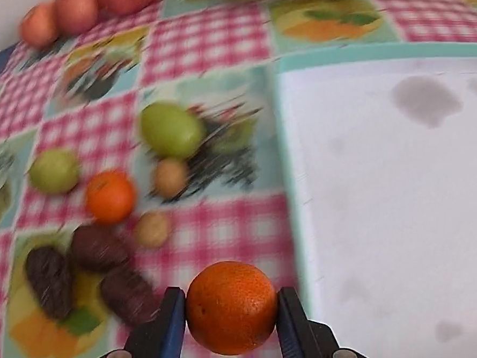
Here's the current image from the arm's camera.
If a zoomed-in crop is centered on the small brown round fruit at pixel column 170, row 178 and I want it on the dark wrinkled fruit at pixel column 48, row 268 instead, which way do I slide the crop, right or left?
Left.
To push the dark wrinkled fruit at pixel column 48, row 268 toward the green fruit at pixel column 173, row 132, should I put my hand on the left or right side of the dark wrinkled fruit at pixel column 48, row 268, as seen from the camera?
Left.
